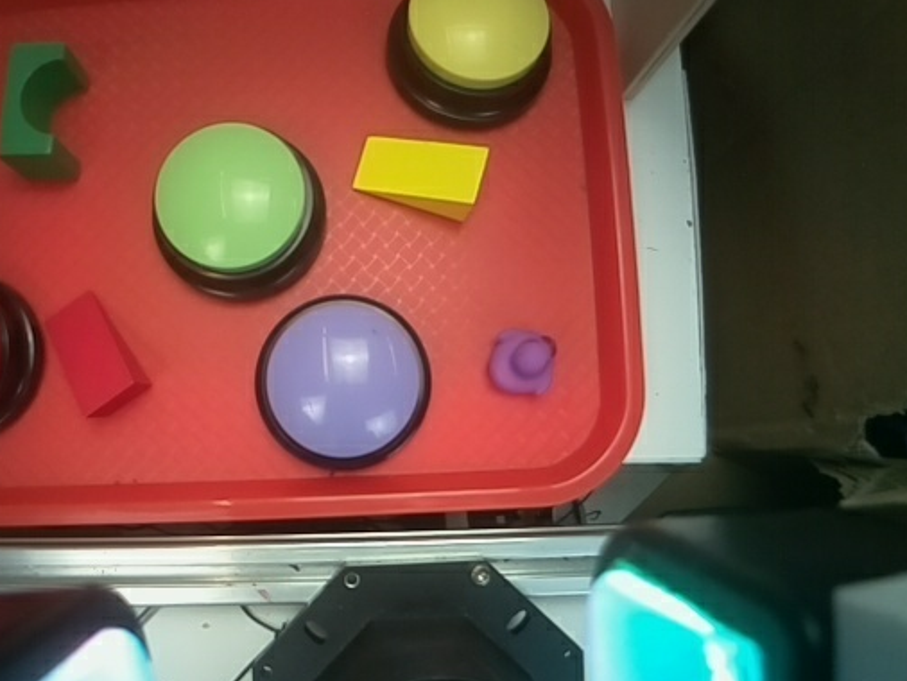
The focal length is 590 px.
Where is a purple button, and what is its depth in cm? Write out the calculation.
Location: (345, 375)
Edges: (259, 383), (427, 383)
Apparent size = 427 - 259 = 168 px
Real size ~ 7.6 cm
Distance = focal length * real size / apparent size = 590 * 7.6 / 168 = 26.7 cm
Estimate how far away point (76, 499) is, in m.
0.281
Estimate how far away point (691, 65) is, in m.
0.310
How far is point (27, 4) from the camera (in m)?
0.298
